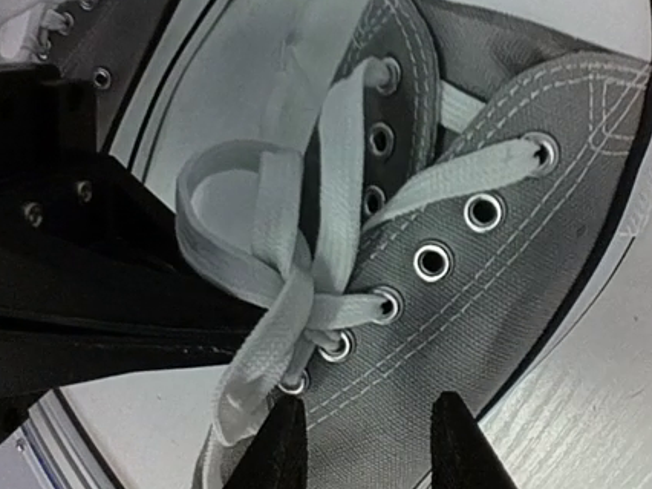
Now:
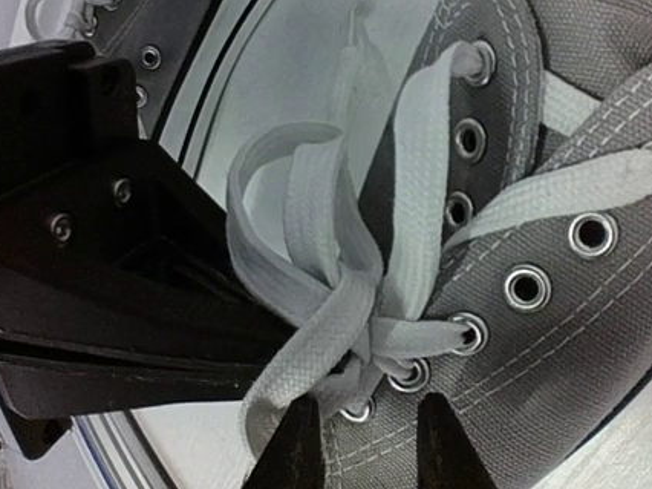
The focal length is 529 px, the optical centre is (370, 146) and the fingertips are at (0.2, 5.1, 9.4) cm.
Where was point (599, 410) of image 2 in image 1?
[505, 366]
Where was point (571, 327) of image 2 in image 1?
[472, 292]
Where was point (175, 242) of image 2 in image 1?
[128, 241]
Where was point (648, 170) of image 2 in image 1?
[526, 156]
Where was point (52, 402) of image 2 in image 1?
[19, 377]
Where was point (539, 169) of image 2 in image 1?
[437, 160]
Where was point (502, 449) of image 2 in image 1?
[423, 405]
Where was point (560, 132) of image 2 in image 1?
[455, 130]
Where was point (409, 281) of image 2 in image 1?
[334, 260]
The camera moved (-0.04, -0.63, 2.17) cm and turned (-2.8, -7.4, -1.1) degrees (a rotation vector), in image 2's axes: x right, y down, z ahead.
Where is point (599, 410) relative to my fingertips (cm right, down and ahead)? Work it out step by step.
In image 1: (505, 366)
Lens distortion: too large to triangulate
Estimated depth ~ 9.2 cm
Right of the camera ~ 4.7 cm
Down from the camera ~ 5.4 cm
Offset = (right, down, depth) - fingertips = (4.7, 5.4, 9.2) - (0.2, 5.1, 9.4) = (4.5, 0.3, -0.2) cm
Between the fingers? maybe
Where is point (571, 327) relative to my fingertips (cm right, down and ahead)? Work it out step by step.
In image 1: (472, 292)
Lens distortion: too large to triangulate
Estimated depth ~ 8.7 cm
Right of the camera ~ 3.6 cm
Down from the camera ~ 3.2 cm
Offset = (right, down, depth) - fingertips = (3.6, 3.2, 8.7) - (0.2, 5.1, 9.4) = (3.4, -1.9, -0.7) cm
Between the fingers? no
